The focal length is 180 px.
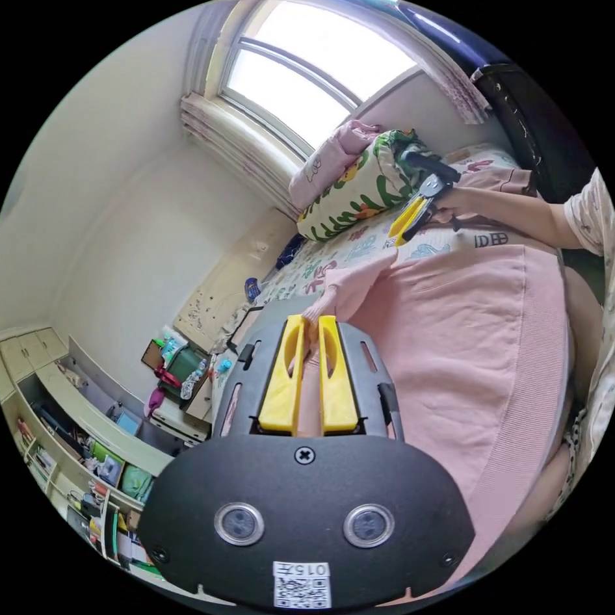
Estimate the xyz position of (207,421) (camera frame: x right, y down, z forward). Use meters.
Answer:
(-1.129, 1.270, 1.633)

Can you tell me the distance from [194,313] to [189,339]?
35.2 centimetres

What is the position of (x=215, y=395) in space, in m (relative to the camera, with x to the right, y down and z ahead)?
(-0.656, 0.620, 1.114)

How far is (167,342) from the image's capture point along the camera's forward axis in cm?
182.6

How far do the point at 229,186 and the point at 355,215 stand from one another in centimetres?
222.1

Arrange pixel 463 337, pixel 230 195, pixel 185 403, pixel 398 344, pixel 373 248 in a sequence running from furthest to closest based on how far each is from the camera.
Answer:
pixel 230 195 → pixel 185 403 → pixel 373 248 → pixel 398 344 → pixel 463 337

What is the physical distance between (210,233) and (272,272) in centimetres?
104.7

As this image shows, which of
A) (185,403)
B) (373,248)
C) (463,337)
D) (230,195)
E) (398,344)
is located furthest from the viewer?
(230,195)

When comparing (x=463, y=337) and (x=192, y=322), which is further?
(x=192, y=322)

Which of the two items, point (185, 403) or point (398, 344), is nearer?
point (398, 344)

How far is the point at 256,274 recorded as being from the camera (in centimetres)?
241.3

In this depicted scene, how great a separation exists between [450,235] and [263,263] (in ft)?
7.602

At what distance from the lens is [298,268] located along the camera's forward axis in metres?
1.581

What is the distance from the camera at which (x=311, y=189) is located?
1.252 meters

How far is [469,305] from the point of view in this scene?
0.252m

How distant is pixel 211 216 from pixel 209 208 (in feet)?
0.424

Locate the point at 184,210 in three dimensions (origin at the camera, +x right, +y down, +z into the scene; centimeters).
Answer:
(-170.6, -134.7, 199.7)

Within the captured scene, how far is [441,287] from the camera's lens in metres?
0.316

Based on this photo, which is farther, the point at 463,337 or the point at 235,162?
the point at 235,162

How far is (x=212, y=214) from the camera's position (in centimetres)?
218.7

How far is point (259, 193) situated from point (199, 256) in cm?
128.3

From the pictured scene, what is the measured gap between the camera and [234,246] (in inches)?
92.26

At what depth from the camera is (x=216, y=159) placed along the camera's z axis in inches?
80.46
